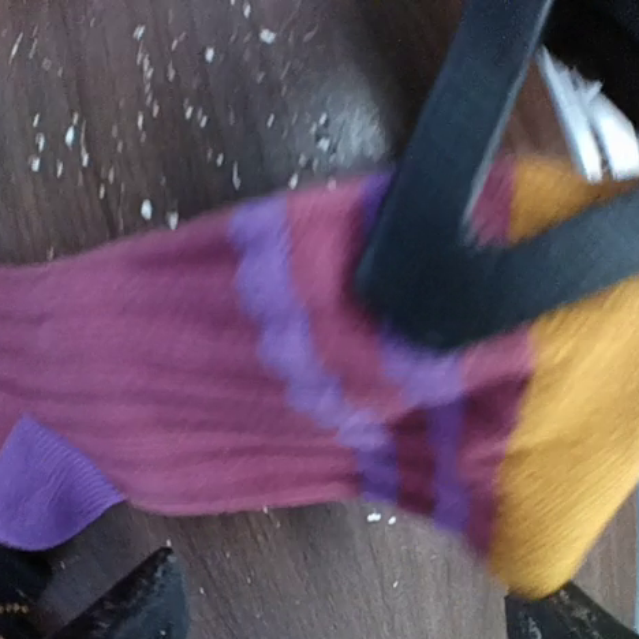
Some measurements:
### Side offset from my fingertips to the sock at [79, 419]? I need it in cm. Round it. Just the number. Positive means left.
8

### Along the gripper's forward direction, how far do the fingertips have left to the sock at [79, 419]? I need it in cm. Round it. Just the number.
4

